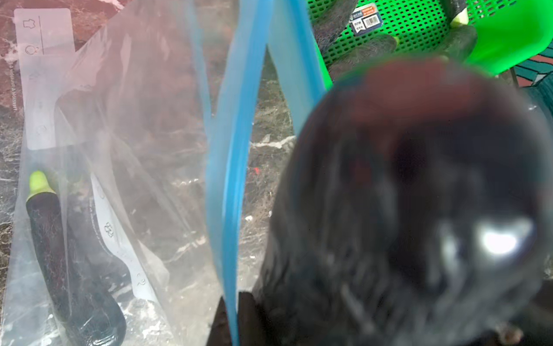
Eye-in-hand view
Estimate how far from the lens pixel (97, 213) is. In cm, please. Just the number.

28

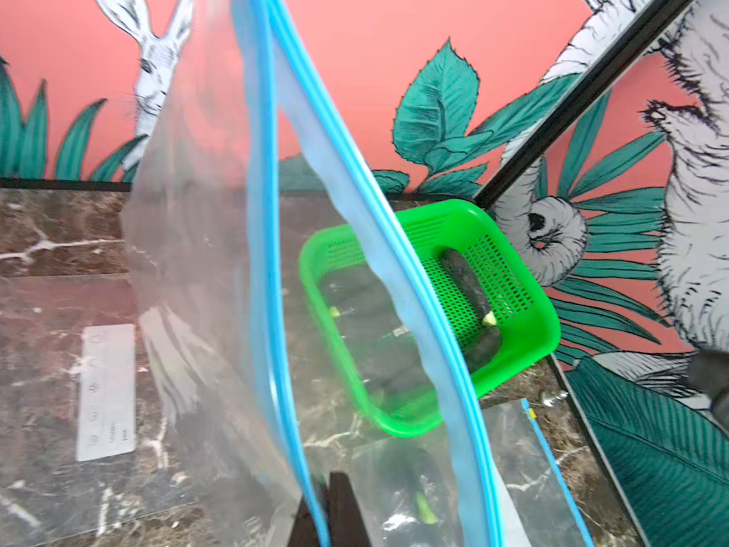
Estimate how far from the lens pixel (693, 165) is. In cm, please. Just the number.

59

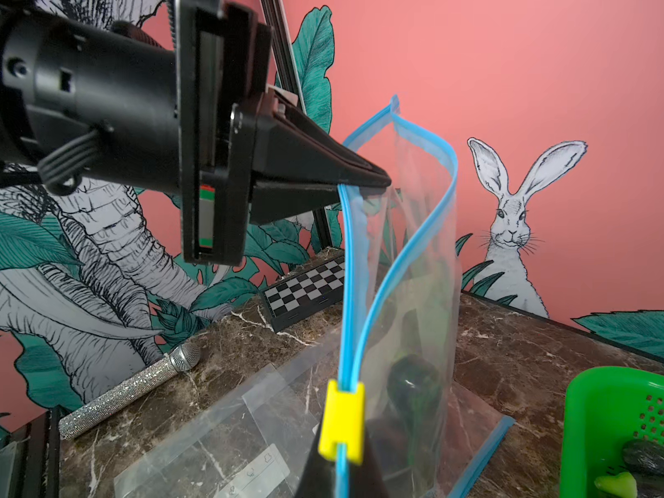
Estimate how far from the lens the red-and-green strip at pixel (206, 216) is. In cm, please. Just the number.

12

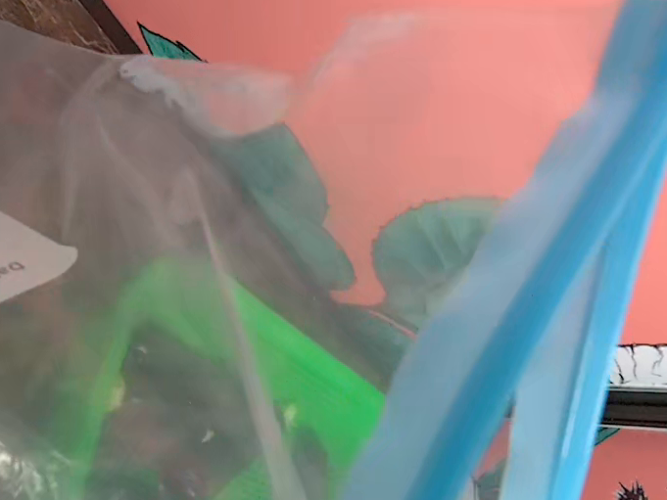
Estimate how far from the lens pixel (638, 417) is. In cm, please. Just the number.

75

